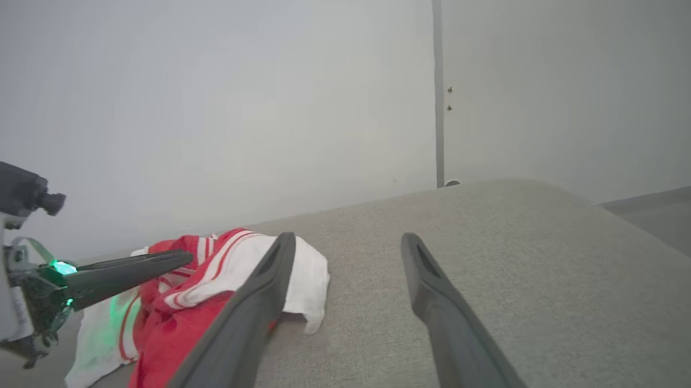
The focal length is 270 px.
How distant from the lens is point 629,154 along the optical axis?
66.2 centimetres

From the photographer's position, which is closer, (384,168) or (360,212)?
(360,212)

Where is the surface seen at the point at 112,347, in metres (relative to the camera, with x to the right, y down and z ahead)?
(-0.211, 0.141, 0.233)

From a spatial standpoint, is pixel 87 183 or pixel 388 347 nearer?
pixel 388 347

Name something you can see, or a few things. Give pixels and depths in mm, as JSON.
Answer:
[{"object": "pale wall", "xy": [216, 108], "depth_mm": 508}, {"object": "garment", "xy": [227, 269], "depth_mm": 224}]

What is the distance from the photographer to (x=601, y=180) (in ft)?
2.265

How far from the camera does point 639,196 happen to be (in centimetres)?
72.7

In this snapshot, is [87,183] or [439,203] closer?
[439,203]

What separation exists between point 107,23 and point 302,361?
23.82 inches

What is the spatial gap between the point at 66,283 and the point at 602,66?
0.923 m

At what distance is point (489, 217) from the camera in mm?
342

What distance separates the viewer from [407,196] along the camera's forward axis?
0.436m

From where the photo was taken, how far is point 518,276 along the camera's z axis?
0.247 meters

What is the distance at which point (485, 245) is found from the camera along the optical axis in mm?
293

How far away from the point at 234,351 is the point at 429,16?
57.0 centimetres

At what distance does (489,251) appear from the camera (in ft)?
0.925

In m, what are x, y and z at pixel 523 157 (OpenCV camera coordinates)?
(0.439, -0.087, 0.641)

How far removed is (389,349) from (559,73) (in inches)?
26.70
